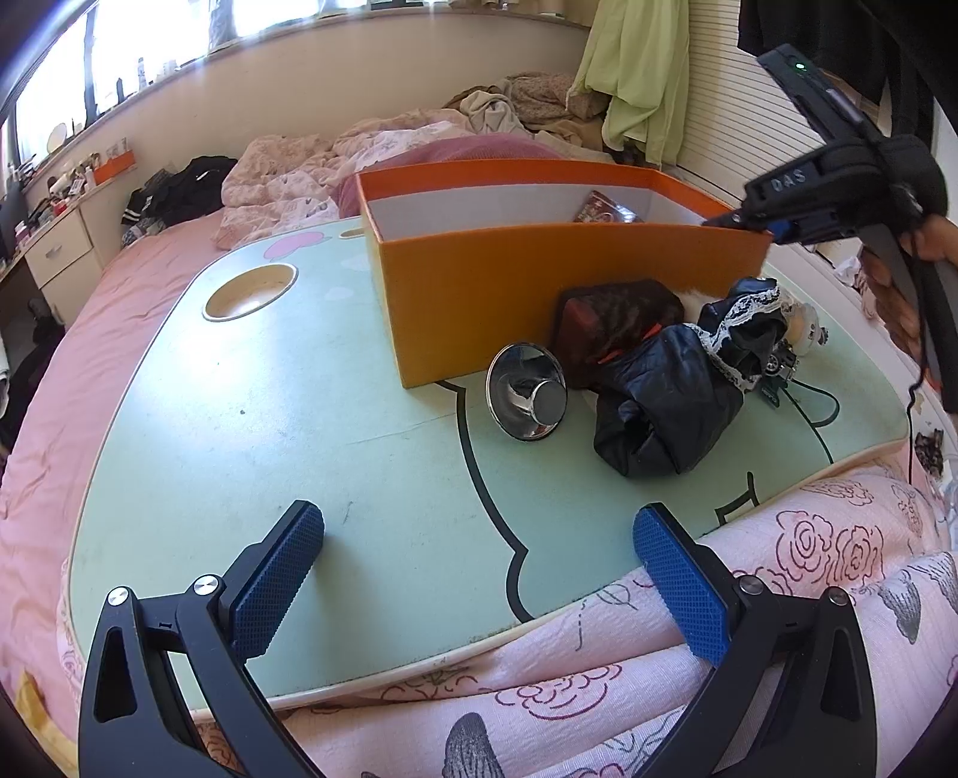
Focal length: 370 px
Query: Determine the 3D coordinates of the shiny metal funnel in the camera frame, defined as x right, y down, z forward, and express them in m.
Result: [0.019, -0.002, 0.136]
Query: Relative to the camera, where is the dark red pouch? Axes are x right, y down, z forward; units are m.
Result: [0.054, -0.030, 0.132]
